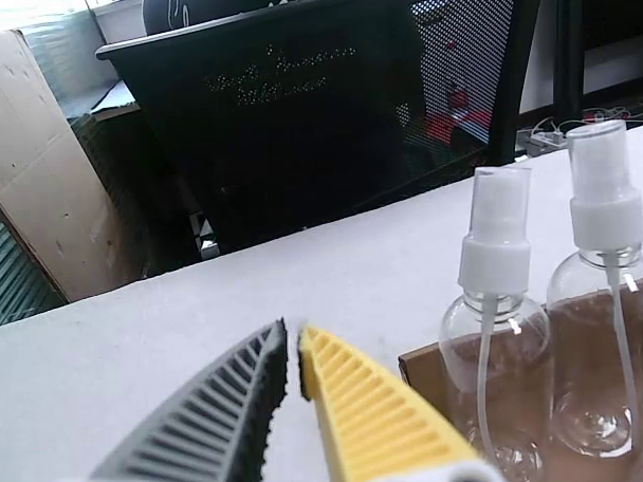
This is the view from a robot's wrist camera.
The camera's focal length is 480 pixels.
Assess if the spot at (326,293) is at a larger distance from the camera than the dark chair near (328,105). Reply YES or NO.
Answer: NO
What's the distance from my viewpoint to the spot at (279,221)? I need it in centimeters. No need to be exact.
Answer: about 71 centimeters
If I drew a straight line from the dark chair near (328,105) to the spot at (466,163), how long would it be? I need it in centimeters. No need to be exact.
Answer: about 23 centimeters
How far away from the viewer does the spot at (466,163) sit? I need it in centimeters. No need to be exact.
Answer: about 70 centimeters
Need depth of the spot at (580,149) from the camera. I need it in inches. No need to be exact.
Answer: about 7 inches
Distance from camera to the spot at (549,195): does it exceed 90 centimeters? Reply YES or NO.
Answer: NO
